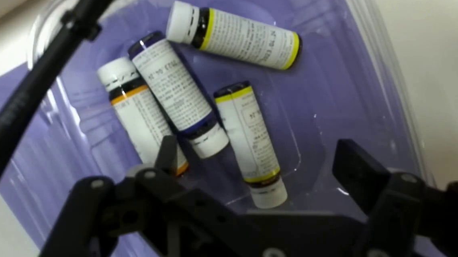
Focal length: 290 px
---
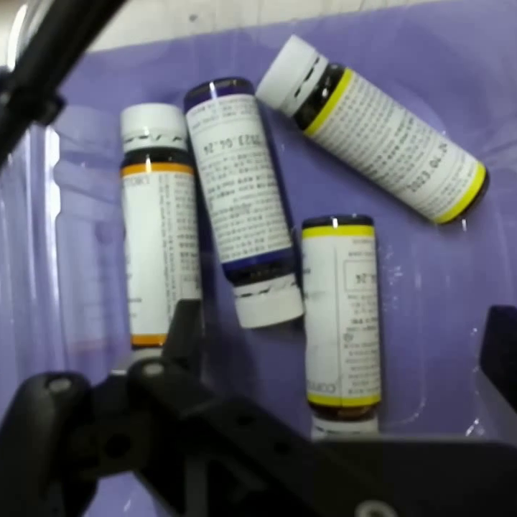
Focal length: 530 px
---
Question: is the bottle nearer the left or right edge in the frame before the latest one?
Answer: left

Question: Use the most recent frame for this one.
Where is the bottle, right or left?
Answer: right

